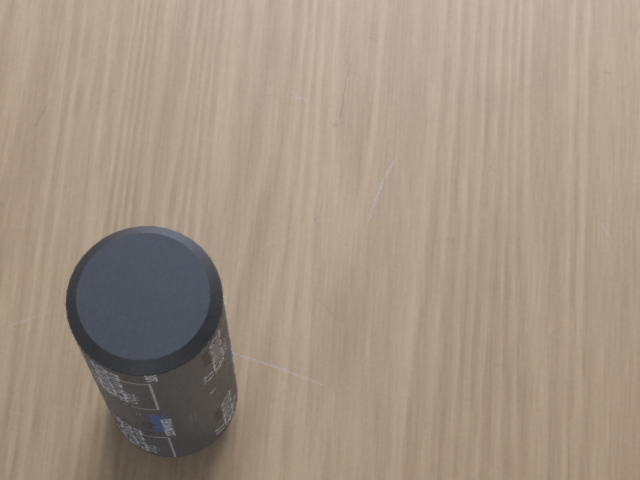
- The can at (155, 338) — depth? Use centimeters.
= 52.1
- distance the can at (155, 338) and the surface at (236, 314)
Use centimeters.
= 14.5
- What's the distance from my viewpoint to the surface at (187, 443)? Use centimeters.
= 62.1
- How much distance separates the camera from the surface at (398, 345)? Use centimeters.
= 66.1
- the surface at (430, 6) further than 32 cm from cam
(Y/N)
= Y
- I'd like the distance from the camera to the surface at (517, 468). Use centimeters.
= 64.3
- What's the range from the camera to the surface at (236, 314)? Use centimeters.
= 66.5
- What's the depth of the surface at (149, 338) in this frame? Use centimeters.
= 52.1
